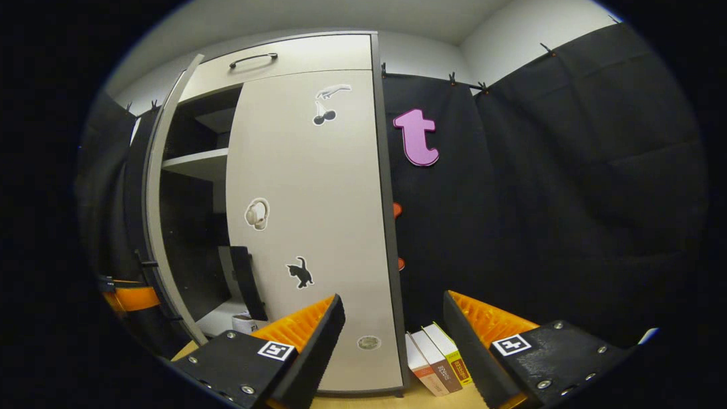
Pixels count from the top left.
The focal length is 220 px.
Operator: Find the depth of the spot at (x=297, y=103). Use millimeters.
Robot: about 314 mm
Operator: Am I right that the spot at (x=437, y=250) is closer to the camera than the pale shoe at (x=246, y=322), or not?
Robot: no
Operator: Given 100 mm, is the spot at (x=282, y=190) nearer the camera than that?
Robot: no
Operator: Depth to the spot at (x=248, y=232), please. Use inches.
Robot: about 11.7 in
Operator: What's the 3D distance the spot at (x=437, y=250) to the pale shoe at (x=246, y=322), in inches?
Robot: about 26.6 in
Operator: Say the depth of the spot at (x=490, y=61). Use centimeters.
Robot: about 111.0 cm
